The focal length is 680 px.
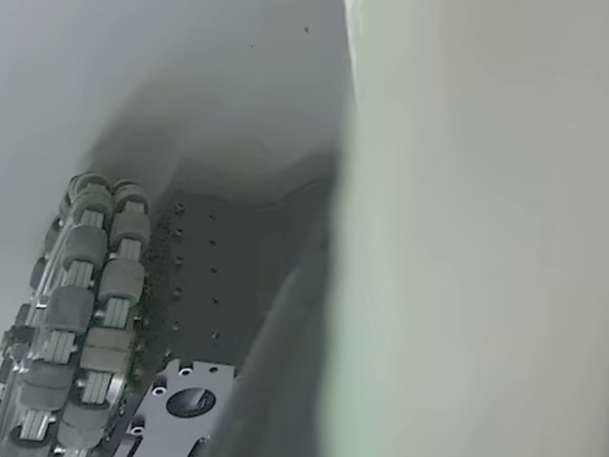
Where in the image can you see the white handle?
(493, 39)

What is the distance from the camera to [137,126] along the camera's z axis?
495 millimetres

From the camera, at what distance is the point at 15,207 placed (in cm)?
50.8

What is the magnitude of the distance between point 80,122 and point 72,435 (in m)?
0.225

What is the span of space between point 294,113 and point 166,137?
0.090 metres

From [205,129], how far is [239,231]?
0.078 meters

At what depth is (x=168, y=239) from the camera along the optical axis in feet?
1.543

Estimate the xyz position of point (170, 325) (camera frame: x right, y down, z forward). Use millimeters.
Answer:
(-71, 51, 406)

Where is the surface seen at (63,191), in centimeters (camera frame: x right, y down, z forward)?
(-16.4, -2.9, 51.0)

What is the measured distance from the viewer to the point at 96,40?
45.4 cm

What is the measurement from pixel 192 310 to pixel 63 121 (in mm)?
167

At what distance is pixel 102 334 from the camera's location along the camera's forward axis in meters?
0.380

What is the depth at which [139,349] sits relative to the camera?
1.282 ft

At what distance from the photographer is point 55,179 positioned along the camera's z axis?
0.505m

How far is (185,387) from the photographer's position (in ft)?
1.248
